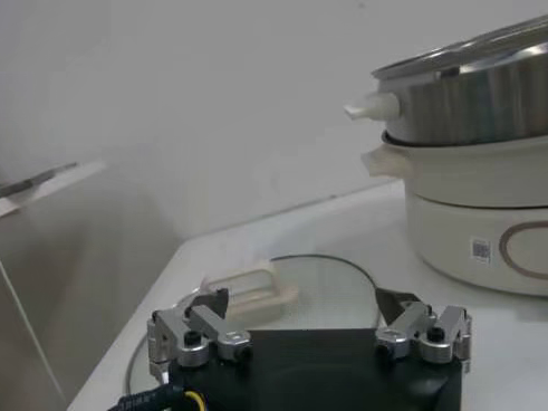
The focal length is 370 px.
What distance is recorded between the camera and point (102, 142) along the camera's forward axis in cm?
73.0

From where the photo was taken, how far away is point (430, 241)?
363 mm

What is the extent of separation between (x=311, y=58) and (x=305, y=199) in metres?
0.264

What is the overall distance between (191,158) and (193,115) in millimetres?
82

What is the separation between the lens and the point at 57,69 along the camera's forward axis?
0.693m

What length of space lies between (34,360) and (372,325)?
3.105 feet

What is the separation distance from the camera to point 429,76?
0.290 meters

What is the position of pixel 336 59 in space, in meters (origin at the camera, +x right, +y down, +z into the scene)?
(0.113, -0.261, 0.657)

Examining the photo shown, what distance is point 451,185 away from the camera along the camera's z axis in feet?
1.025

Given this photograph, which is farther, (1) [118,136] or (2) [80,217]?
(2) [80,217]

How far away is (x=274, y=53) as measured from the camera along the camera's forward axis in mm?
660

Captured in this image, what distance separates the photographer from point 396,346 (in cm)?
14.2

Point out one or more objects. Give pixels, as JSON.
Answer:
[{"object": "lid", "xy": [291, 285]}]

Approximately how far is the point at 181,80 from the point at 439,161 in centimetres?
52.5

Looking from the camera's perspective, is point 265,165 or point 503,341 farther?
point 265,165

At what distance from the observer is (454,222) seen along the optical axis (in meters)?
0.322

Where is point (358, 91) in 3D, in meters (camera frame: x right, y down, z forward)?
(0.157, -0.210, 0.672)

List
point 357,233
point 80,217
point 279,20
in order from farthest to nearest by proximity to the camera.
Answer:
point 80,217 > point 279,20 > point 357,233
